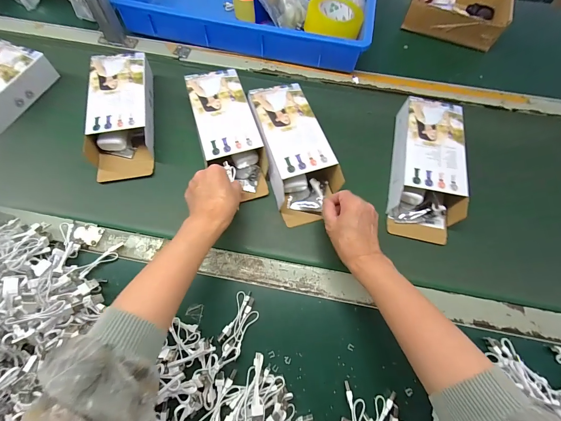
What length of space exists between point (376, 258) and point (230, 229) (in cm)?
23.6

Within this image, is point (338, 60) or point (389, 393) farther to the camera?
point (338, 60)

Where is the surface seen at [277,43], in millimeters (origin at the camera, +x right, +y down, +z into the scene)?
(-6, -339, 569)

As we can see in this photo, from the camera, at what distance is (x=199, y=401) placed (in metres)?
0.332

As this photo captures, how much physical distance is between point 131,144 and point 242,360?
0.417m

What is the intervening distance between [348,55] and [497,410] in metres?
0.583

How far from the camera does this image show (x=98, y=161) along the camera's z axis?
488 millimetres

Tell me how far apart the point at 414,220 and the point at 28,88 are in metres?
0.754

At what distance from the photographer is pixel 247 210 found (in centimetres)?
47.2

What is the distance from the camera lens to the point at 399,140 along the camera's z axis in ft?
1.684

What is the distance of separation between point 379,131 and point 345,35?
257mm

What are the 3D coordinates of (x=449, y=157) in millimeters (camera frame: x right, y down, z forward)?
(278, -86, 459)

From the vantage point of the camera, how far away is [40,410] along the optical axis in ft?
0.648

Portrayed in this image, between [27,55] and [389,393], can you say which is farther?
[27,55]

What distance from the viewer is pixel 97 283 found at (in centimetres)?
37.7

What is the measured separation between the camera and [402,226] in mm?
454

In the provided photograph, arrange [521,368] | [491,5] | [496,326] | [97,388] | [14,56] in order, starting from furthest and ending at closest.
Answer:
[491,5] → [14,56] → [496,326] → [521,368] → [97,388]

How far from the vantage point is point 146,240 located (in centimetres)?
43.7

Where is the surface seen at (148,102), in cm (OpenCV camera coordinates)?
(-24.8, -20.1, 52.0)

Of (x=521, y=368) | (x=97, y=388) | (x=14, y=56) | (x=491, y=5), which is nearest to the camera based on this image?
(x=97, y=388)

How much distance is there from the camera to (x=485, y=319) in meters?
0.397

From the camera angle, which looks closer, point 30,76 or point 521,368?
point 521,368

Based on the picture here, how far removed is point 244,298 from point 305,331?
3.80 inches
